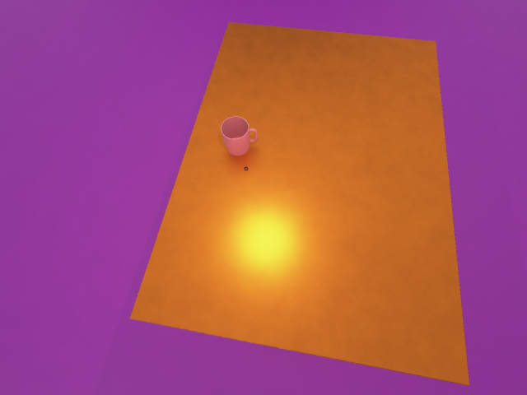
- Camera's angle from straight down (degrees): 24 degrees
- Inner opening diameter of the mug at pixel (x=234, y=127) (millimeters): 87 millimeters
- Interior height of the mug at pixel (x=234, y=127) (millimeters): 103 millimeters
